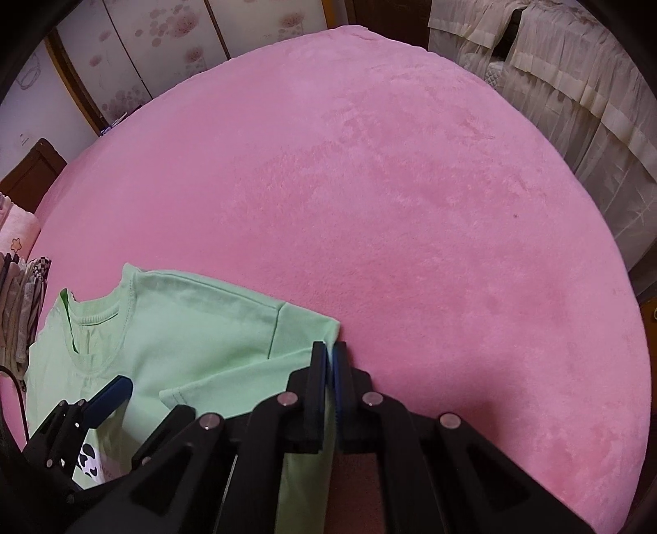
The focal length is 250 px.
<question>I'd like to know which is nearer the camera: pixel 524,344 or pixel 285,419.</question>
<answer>pixel 285,419</answer>
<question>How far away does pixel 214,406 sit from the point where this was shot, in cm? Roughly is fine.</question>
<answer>11</answer>
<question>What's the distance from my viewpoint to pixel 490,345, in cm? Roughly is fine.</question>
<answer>10</answer>
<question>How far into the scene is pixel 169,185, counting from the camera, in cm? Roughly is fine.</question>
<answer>22</answer>
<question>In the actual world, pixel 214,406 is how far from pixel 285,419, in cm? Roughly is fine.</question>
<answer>7</answer>
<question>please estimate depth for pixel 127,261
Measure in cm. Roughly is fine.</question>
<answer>18</answer>
